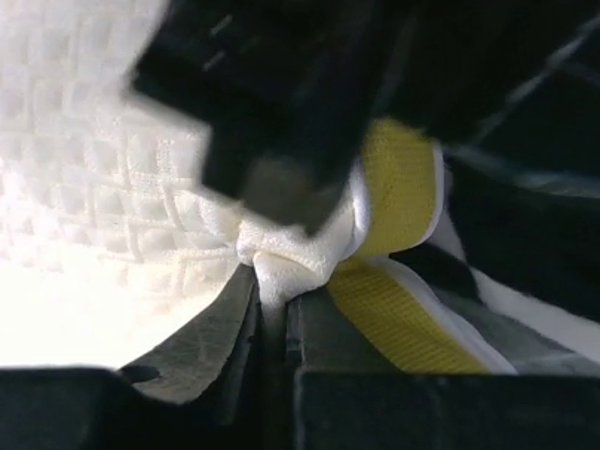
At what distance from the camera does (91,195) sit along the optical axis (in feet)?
0.57

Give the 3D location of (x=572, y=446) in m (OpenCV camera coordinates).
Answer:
(0.015, 0.012, 0.032)

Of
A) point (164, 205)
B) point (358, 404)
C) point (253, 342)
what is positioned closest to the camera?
point (358, 404)

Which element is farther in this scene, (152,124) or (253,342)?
(152,124)

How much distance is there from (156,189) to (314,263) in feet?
0.20

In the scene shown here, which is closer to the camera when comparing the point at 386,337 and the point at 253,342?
the point at 253,342

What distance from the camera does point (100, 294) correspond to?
0.627ft

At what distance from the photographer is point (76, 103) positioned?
0.540 feet

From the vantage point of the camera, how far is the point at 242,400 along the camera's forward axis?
74mm

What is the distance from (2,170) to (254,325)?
0.14 m

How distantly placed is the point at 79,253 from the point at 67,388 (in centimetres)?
16.6

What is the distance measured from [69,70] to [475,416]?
15.8cm

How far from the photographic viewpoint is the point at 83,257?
0.19 m

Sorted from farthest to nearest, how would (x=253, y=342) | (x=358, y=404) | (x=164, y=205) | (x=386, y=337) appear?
(x=164, y=205), (x=386, y=337), (x=253, y=342), (x=358, y=404)

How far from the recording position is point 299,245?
0.12m

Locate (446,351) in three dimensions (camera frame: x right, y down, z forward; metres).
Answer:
(0.031, 0.027, 0.126)

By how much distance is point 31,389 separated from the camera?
34 millimetres

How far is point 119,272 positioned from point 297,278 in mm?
86

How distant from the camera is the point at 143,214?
16.5 cm

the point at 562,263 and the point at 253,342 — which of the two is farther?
the point at 562,263

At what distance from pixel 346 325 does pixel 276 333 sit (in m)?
0.02

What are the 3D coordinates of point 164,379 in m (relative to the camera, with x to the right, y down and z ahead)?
(-0.017, 0.019, 0.073)

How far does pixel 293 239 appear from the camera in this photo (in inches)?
4.70
